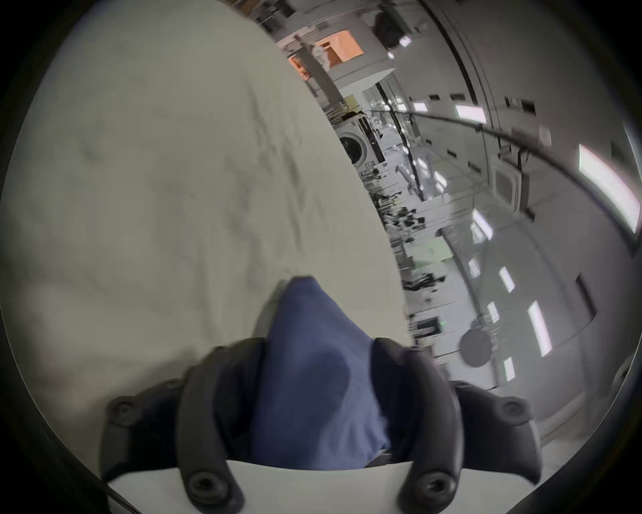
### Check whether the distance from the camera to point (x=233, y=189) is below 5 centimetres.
No.

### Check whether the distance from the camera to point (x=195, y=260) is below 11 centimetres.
Yes.

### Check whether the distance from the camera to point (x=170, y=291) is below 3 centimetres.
No.

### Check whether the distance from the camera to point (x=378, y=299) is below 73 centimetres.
Yes.

